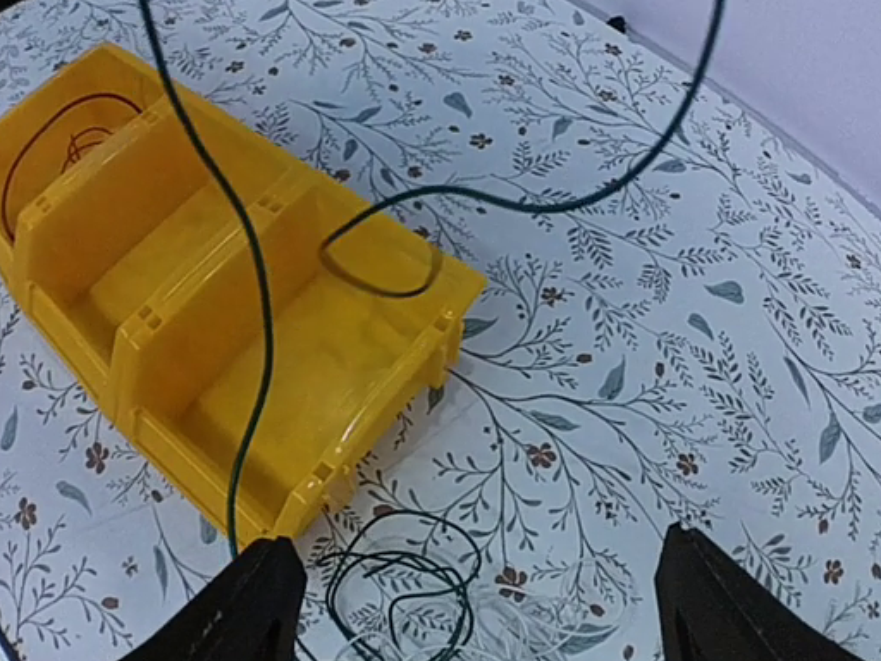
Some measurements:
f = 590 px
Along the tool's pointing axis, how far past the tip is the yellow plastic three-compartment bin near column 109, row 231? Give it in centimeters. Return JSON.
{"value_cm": 25}
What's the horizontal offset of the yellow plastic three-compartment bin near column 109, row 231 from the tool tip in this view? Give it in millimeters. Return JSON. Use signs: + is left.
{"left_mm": 236}
